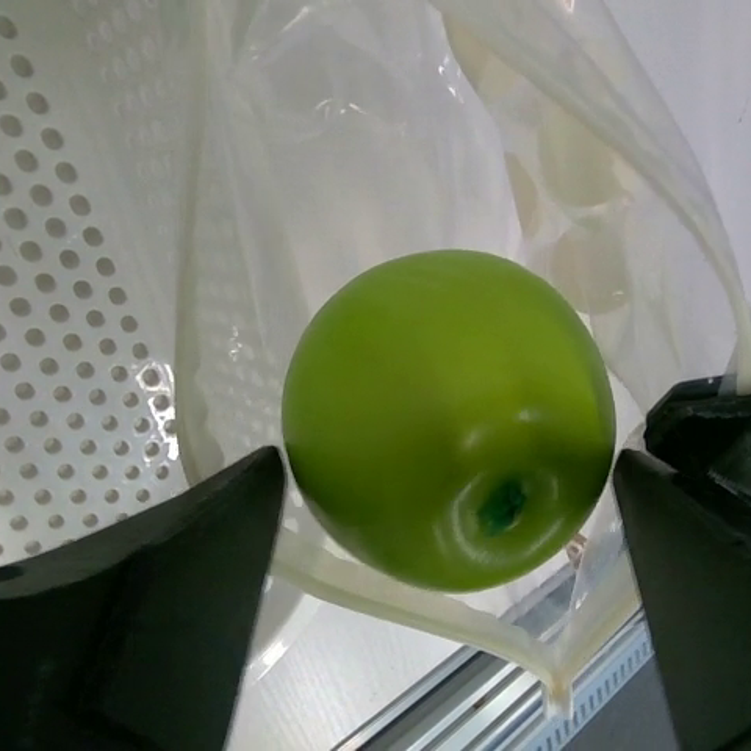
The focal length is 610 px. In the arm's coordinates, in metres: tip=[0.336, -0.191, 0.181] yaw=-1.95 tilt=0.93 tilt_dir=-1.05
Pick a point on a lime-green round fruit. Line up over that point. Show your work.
Lime-green round fruit: at (449, 407)
Going straight down, the gripper lands at: (453, 460)
Gap right in the picture ≈ -0.021 m
Gap up in the picture ≈ 0.020 m
Picture right, in the arm's axes = (cos(yaw), sin(yaw)) = (cos(-1.95), sin(-1.95)) = (-0.370, -0.929)
Picture up, in the arm's axes = (-sin(yaw), cos(yaw)) = (0.929, -0.370)
Move = gap right × picture right + gap up × picture up = -0.021 × (-0.370, -0.929) + 0.020 × (0.929, -0.370) = (0.026, 0.012) m
Goal = tip + move = (0.336, -0.191) + (0.026, 0.012) = (0.362, -0.179) m
Distance to move = √(0.026² + 0.012²) = 0.029 m
Lined up already (within 0.02 m)? 0.029 ≥ 0.02, so no
